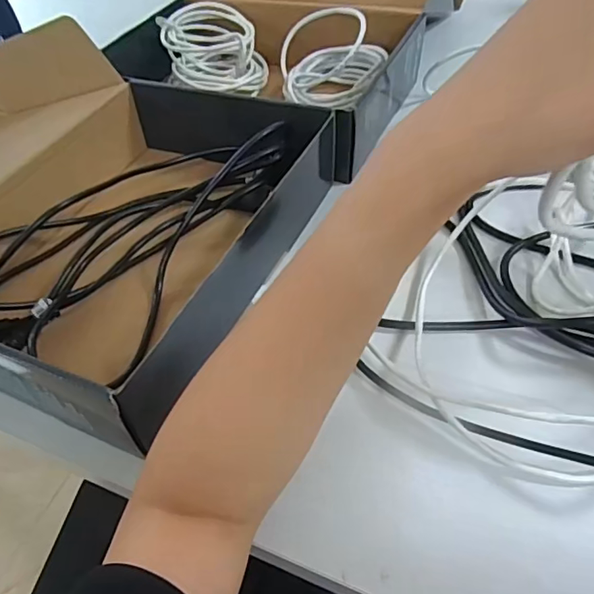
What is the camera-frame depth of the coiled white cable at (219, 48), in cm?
66.1
